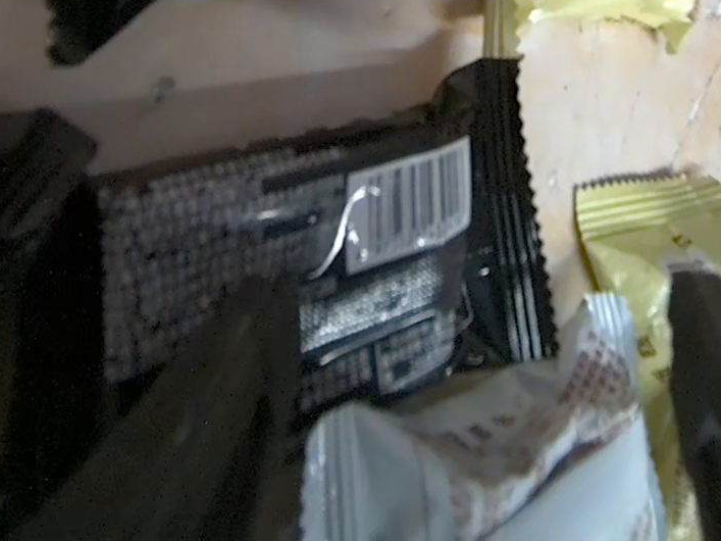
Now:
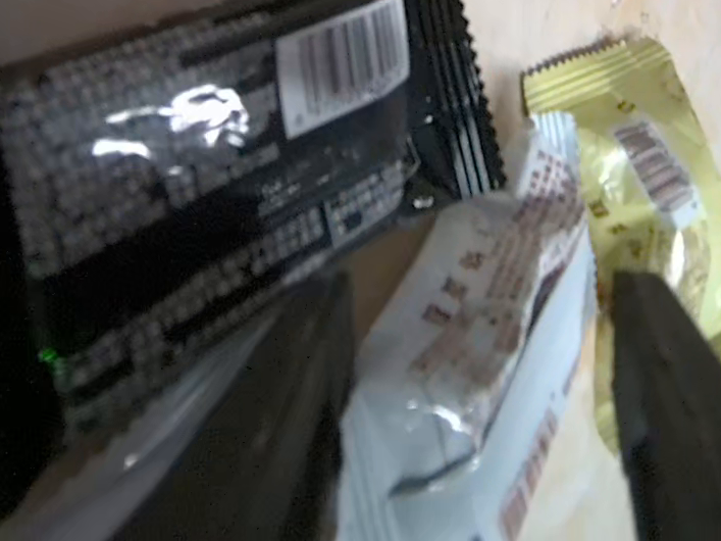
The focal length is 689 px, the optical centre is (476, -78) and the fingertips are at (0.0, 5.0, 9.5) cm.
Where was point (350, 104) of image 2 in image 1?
[410, 247]
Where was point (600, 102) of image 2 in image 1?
[654, 232]
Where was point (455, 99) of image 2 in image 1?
[512, 253]
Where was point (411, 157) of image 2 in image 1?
[464, 310]
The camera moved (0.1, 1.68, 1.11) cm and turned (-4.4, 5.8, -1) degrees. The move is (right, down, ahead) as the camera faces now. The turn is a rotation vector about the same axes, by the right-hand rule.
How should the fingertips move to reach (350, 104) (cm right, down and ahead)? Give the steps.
In image 1: (410, 247)
Lens distortion: small, but non-square pixels can throw off triangulation
Depth: about 11.0 cm
Right of the camera: about -2.0 cm
Down from the camera: about 2.7 cm
Offset = (right, down, depth) - fingertips = (-2.0, 2.7, 11.0) - (0.0, 5.0, 9.5) = (-2.0, -2.3, 1.5) cm
Between the fingers? no
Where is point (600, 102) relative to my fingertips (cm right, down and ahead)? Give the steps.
In image 1: (654, 232)
Lens distortion: small, but non-square pixels can throw off triangulation
Depth: about 17.1 cm
Right of the camera: about 3.1 cm
Down from the camera: about 4.2 cm
Offset = (right, down, depth) - fingertips = (3.1, 4.2, 17.1) - (0.0, 5.0, 9.5) = (3.1, -0.8, 7.6) cm
Between the fingers? no
